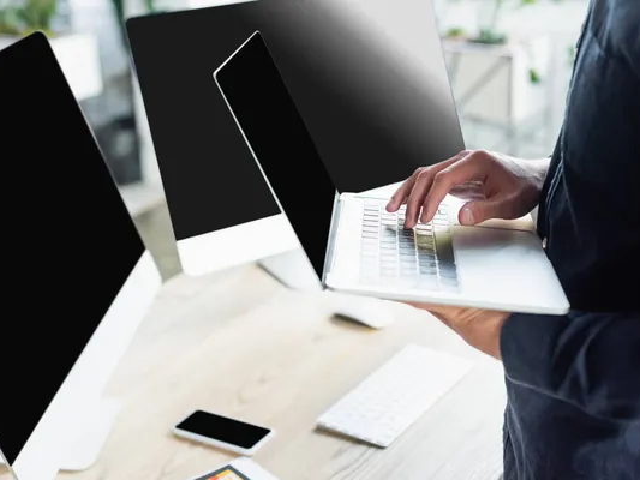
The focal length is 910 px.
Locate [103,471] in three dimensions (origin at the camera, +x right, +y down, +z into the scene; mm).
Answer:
(-254, 272, 1063)

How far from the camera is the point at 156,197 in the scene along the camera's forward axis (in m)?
3.41

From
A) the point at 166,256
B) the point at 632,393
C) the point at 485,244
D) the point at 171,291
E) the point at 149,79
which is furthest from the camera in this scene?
the point at 166,256

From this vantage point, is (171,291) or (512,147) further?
(512,147)

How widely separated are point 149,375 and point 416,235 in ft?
1.58

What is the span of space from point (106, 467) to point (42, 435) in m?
0.20

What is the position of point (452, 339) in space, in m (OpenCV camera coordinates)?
(0.20, 0.15, 1.37)

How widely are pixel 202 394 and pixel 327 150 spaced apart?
0.39m

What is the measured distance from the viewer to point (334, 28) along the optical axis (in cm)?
134

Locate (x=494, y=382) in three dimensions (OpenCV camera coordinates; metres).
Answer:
(0.24, 0.20, 1.25)

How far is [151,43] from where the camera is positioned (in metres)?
1.23

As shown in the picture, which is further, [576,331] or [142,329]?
[142,329]

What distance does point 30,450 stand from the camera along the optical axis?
0.86 meters

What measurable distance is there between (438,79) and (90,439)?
738 millimetres

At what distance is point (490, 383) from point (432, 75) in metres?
0.48

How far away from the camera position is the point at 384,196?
1.16 metres

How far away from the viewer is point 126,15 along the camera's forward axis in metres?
3.46

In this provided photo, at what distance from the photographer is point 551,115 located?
3834 mm

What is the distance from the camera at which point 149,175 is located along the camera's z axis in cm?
360

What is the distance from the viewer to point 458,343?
135cm

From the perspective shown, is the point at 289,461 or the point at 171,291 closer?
the point at 289,461

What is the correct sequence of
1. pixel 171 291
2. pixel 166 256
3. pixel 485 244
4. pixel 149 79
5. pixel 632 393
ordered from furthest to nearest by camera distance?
pixel 166 256
pixel 171 291
pixel 149 79
pixel 485 244
pixel 632 393

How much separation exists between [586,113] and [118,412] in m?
0.70
